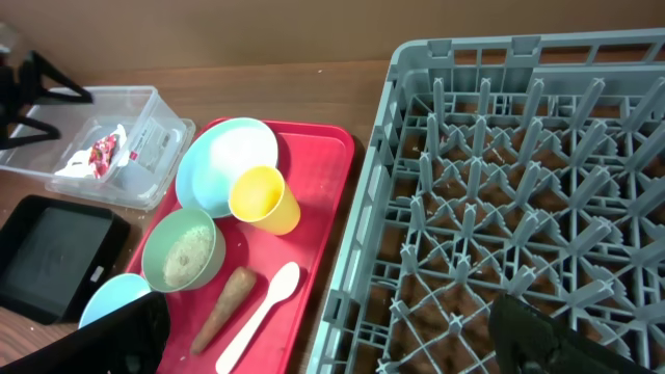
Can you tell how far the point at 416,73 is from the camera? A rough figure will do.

46 centimetres

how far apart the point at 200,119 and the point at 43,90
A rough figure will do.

27 centimetres

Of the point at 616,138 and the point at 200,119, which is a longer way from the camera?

the point at 200,119

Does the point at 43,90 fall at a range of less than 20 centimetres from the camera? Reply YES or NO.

NO

